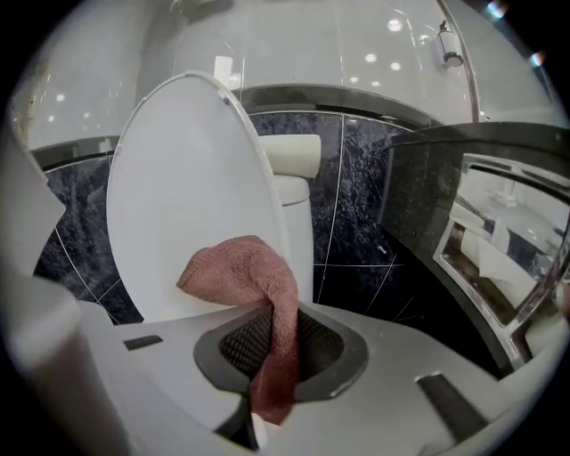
depth reading for the point at x=311, y=190 (centimeters):
30.9
sensor-to-point at x=251, y=131 distance (centimeters):
8.8
further back: the point at x=250, y=155 or the point at x=295, y=215:
point at x=295, y=215
more distant: the point at x=240, y=308 or the point at x=372, y=135:
point at x=372, y=135
the point at x=244, y=159 observed depth (centimeters):
9.9
the point at x=250, y=155 to the point at x=251, y=131 dist (centimeters):
1.9
